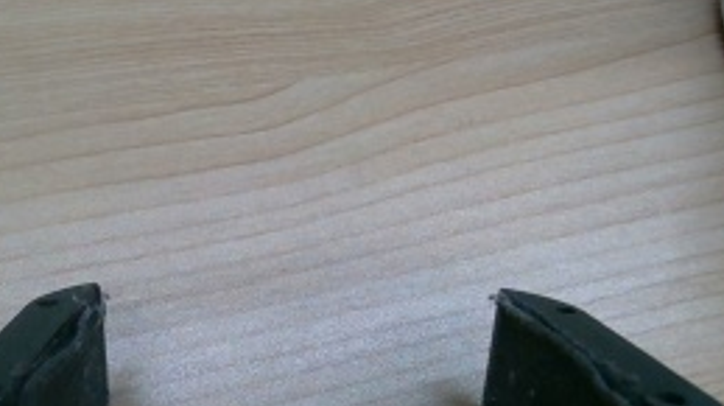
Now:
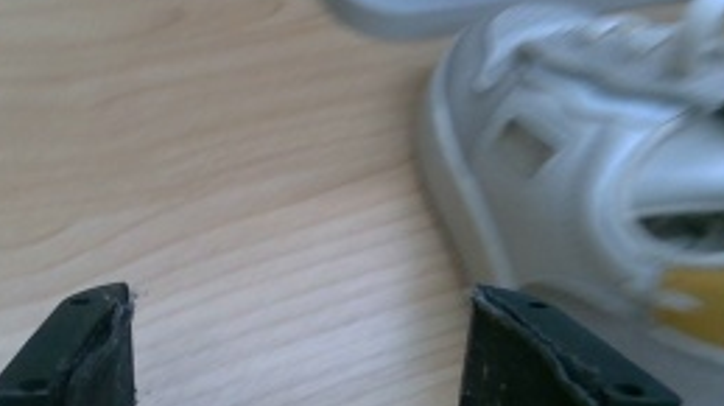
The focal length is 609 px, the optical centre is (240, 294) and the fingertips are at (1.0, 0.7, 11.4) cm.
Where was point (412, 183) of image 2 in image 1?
[719, 59]
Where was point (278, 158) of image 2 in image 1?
[542, 23]
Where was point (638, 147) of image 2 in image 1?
out of view
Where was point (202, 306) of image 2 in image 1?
[454, 184]
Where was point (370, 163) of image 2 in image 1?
[662, 34]
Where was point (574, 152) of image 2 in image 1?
out of view
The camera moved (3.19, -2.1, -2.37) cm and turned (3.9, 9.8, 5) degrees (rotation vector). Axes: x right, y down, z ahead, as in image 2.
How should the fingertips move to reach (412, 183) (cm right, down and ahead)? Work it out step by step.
Match in image 1: (719, 59)
Lens distortion: small
Without the rotation = (719, 59) rotated by (-3.9, -9.8, -5) degrees = (544, 96)
Disparity in x = 544 - 412 = 132 px
Pixels from centre = 544 - 240 = 304 px
Depth = (focal length × move right - pixels from centre × move ahead) / disparity = (609 × 3.19 - 304 × (-2.37)) / 132 = (1942.71 - (-720.48)) / 132 = 2663.19 / 132 = 20.2 cm
Right of the camera = (x - centre x) × depth / focal length = (412 - 240) × 20.2 / 609 = 5.7 cm
Down from the camera = (y - centre y) × depth / focal length = (183 - 294) × 20.2 / 609 = -3.7 cm
Offset = (right, down, depth) - fingertips = (5.7, -3.7, 20.2) - (1.0, 0.7, 11.4) = (4.7, -4.4, 8.8) cm
Between the fingers? no
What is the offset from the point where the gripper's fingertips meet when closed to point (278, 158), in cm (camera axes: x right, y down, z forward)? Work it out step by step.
Match in image 1: (542, 23)
Lens distortion: small
Without the rotation = (542, 23) rotated by (-3.9, -9.8, -5) degrees = (395, 68)
Disparity in x = 395 - 278 = 117 px
Pixels from centre = 395 - 240 = 155 px
Depth = (focal length × move right - pixels from centre × move ahead) / disparity = (609 × 3.19 - 155 × (-2.37)) / 117 = (1942.71 - (-367.35)) / 117 = 2310.06 / 117 = 19.7 cm
Right of the camera = (x - centre x) × depth / focal length = (278 - 240) × 19.7 / 609 = 1.2 cm
Down from the camera = (y - centre y) × depth / focal length = (158 - 294) × 19.7 / 609 = -4.4 cm
Offset = (right, down, depth) - fingertips = (1.2, -4.4, 19.7) - (1.0, 0.7, 11.4) = (0.2, -5.1, 8.3) cm
Between the fingers? no
